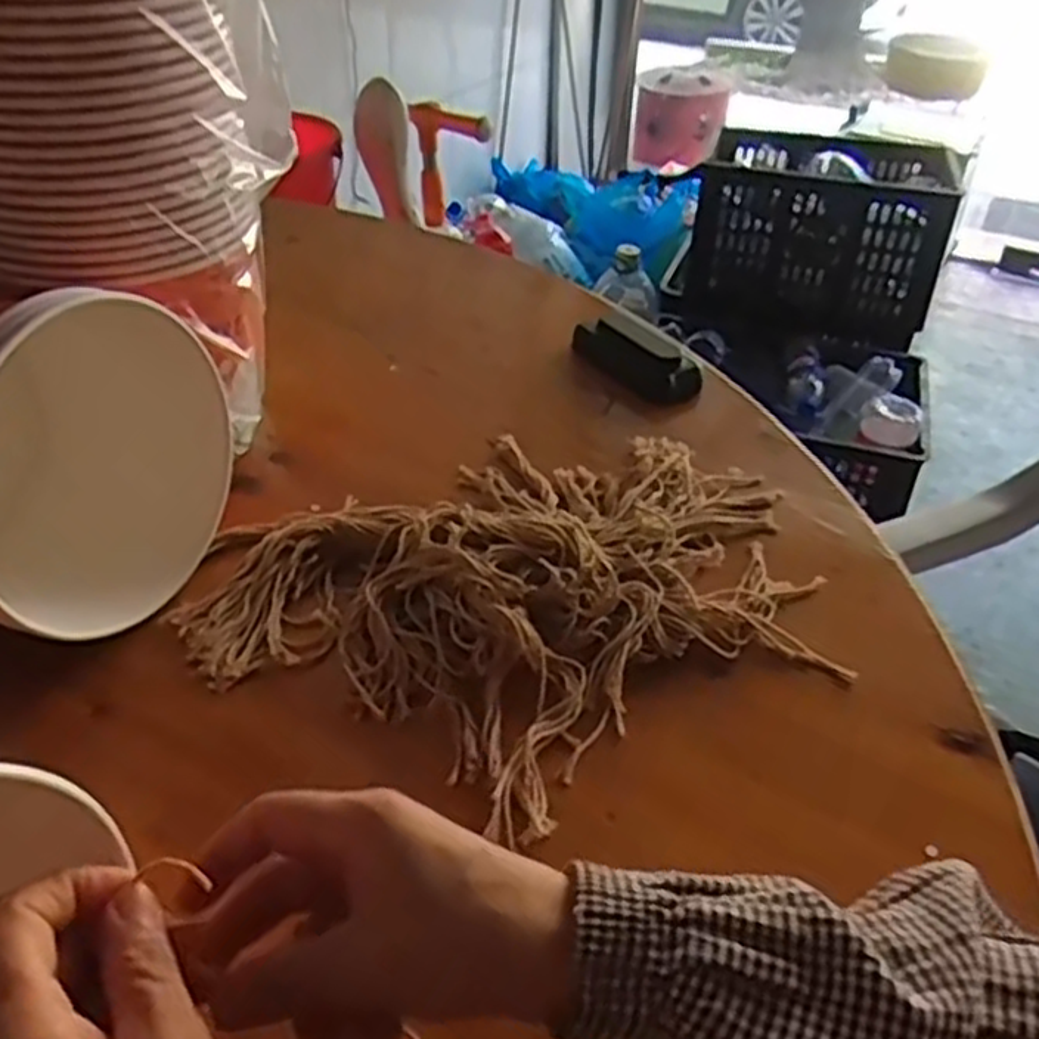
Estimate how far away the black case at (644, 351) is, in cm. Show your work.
Edge pixels: (577, 324), (692, 400)
Actual span: about 10.4 cm
Span in pixels = sqrt((692 - 577)^2 + (400 - 324)^2) = 138 px
Focal length: about 960 px
Distance = focal length * actual span / span in pixels = 960 * 10.4 / 138 = 72.3 cm
